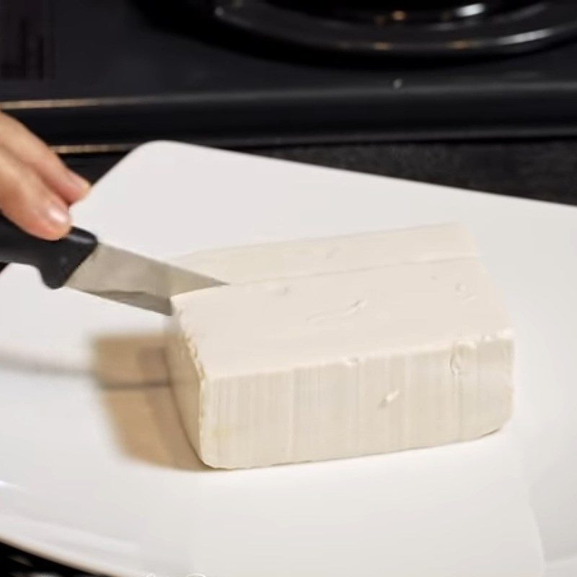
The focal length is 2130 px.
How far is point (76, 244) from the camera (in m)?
0.73
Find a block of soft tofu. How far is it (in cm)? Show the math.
Position in the image: (342, 360)
Edge pixels: (174, 383), (509, 337)
Apparent size = √((509 - 174)² + (383 - 337)²) = 338 px
Actual size ≈ 11.5 cm
Depth = focal length × actual size / apparent size = 2130 × 11.5 / 338 = 72.5 cm
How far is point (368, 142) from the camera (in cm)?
95.3
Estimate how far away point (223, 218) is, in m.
0.84
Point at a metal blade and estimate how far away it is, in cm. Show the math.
Position in the image: (135, 279)
Edge pixels: (75, 272), (223, 283)
Apparent size = √((223 - 75)² + (283 - 272)²) = 148 px
Actual size ≈ 5.2 cm
Depth = focal length × actual size / apparent size = 2130 × 5.2 / 148 = 74.8 cm
